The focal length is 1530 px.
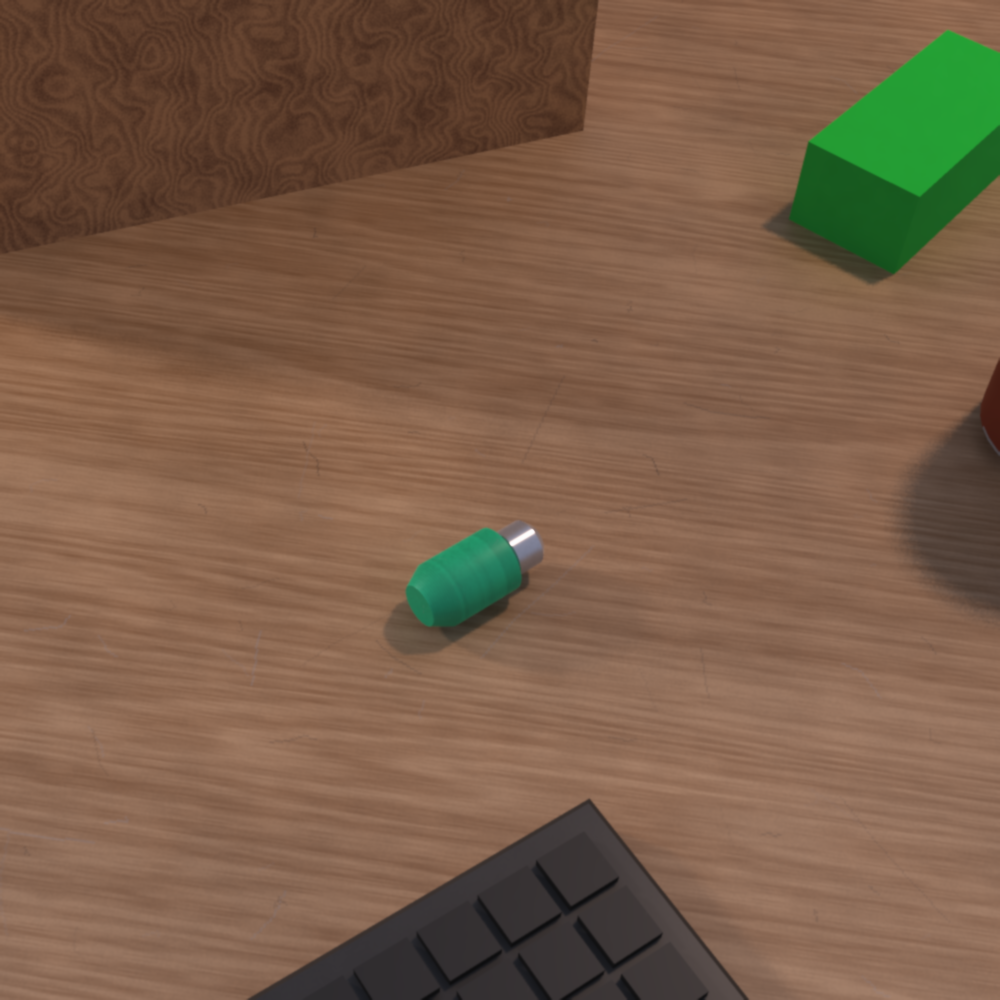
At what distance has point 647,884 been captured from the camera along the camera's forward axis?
1.348ft

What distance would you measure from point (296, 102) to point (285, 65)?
0.057ft

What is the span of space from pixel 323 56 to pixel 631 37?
0.189 metres

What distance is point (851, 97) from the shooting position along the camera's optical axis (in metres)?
0.688

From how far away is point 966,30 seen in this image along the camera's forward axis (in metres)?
0.732

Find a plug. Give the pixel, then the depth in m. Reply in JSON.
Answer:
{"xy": [473, 574], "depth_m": 0.469}

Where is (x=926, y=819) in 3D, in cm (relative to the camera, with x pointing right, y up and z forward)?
(12.4, -9.3, 44.5)

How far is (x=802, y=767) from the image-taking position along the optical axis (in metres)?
0.454

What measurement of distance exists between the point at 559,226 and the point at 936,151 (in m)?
0.151

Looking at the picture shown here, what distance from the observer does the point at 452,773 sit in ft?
1.464

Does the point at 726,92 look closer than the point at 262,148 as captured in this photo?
No

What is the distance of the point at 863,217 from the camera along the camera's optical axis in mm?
602

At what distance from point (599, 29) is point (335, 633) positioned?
36.6cm

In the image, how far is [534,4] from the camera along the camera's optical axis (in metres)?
0.602

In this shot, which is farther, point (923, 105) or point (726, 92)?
point (726, 92)

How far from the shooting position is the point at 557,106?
644 mm

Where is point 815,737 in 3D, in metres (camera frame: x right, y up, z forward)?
(0.095, -0.072, 0.462)
